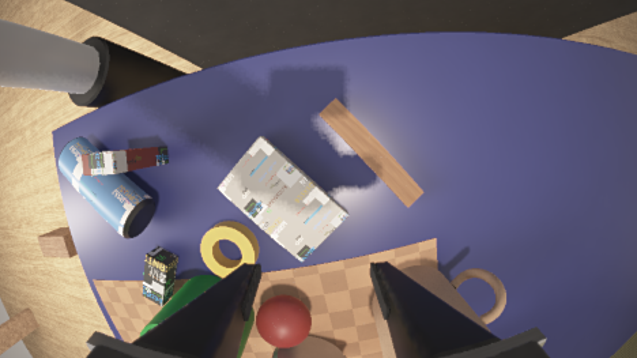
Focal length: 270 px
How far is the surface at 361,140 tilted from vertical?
approx. 90 degrees
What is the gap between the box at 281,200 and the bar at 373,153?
approx. 4.4 centimetres
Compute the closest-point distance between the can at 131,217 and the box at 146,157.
approx. 1.0 centimetres
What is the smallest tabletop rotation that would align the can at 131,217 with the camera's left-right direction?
approx. 33 degrees
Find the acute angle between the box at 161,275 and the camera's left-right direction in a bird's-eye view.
approx. 70 degrees
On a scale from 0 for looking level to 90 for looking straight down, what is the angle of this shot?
approx. 81 degrees
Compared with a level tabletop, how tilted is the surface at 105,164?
approx. 1 degree
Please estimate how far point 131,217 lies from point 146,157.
approx. 6.1 centimetres
